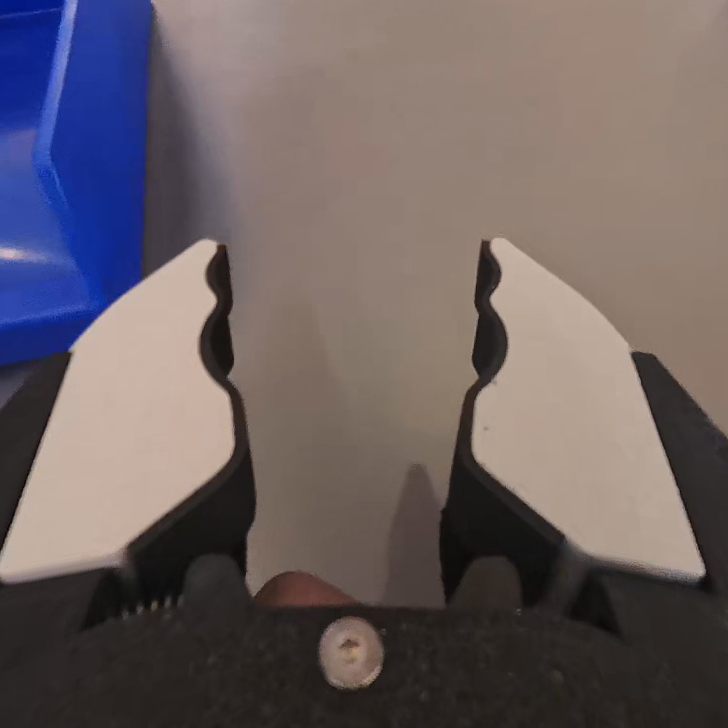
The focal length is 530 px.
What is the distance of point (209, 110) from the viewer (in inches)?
11.06

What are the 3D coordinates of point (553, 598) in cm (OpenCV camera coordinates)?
(2.3, 2.8, 7.1)

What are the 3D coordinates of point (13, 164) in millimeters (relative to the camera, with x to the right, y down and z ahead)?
(-183, -104, 264)

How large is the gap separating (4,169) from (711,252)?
345mm

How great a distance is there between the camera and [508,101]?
0.277 m

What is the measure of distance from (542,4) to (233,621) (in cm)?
38.7

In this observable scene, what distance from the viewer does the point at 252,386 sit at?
0.696 feet

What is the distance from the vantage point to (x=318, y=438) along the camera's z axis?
0.204 meters

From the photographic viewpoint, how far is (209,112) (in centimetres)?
28.0

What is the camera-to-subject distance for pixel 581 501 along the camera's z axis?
0.230 feet

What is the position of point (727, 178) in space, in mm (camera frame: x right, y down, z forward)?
(176, -90, 249)

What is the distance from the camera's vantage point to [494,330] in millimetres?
96

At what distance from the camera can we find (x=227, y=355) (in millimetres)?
108

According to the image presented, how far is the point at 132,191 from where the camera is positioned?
226mm
